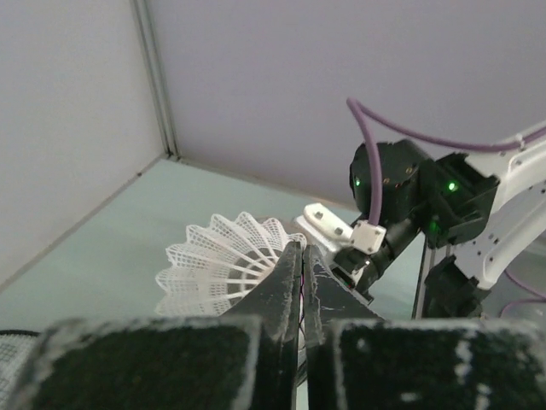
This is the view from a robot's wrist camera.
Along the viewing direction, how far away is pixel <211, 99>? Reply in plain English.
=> Pixel <211, 99> appears at a camera distance of 91.5cm.
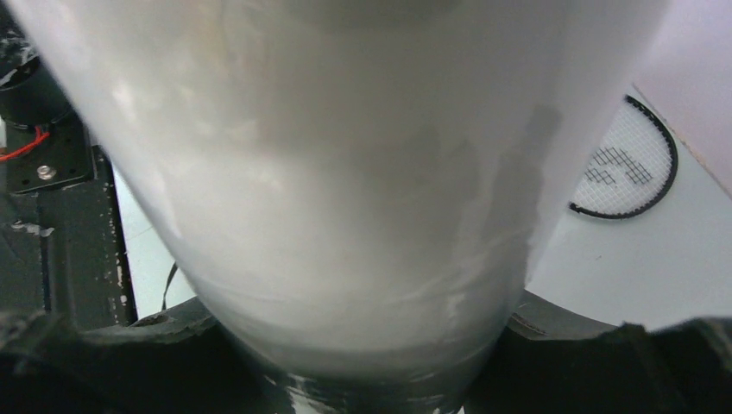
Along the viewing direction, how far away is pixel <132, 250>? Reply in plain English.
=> Pixel <132, 250> appears at a camera distance of 35.1cm.
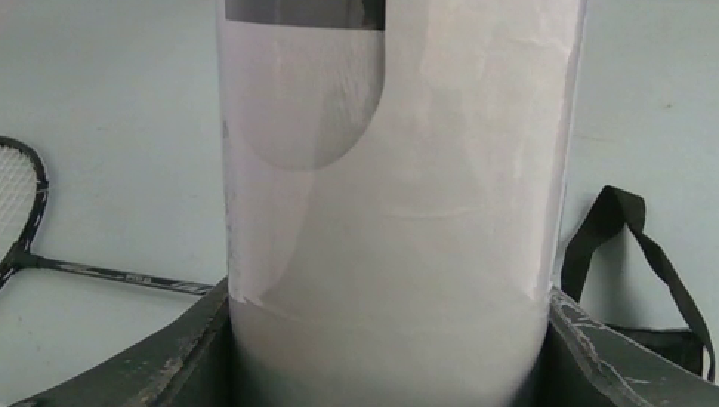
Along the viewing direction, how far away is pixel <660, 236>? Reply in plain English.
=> Pixel <660, 236> appears at a camera distance of 30.0cm.
